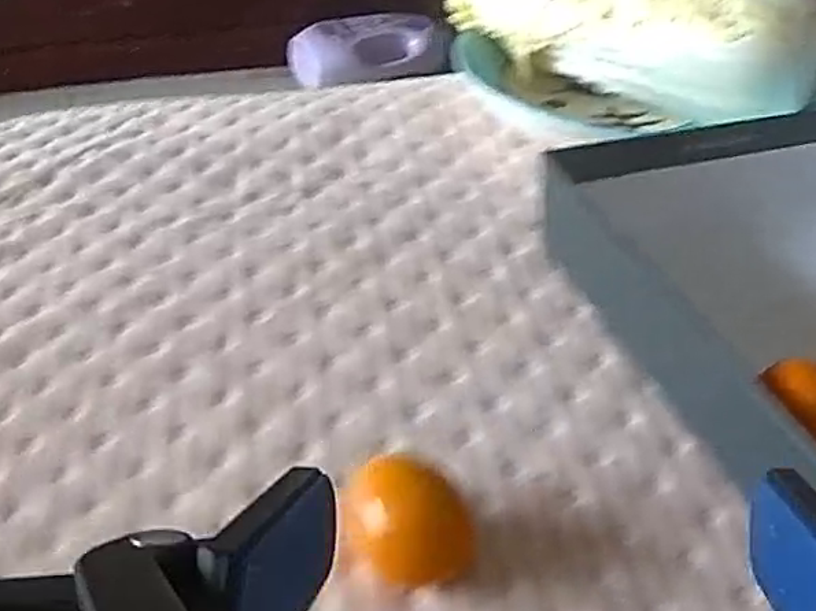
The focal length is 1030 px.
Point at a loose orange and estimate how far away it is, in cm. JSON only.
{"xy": [408, 519], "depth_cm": 24.9}
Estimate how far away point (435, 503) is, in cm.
25.2
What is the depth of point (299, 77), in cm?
169.7
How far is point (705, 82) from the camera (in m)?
0.469
